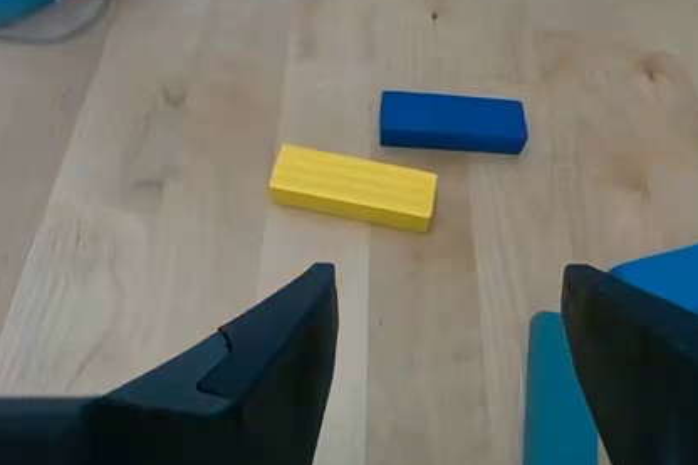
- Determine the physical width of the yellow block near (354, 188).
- 2.7 cm
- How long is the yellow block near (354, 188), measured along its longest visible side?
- 7.2 cm
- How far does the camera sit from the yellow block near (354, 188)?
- 23.9 cm
